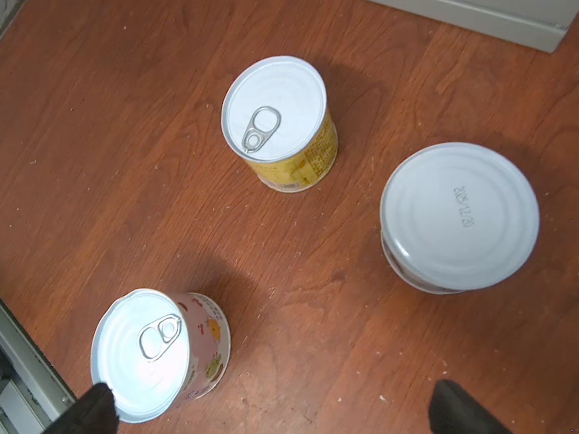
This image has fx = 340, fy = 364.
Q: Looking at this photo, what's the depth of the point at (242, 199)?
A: ~0.290 m.
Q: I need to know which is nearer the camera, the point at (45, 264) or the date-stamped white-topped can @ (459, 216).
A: The date-stamped white-topped can @ (459, 216).
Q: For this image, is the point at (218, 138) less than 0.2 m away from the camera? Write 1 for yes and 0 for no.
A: 0
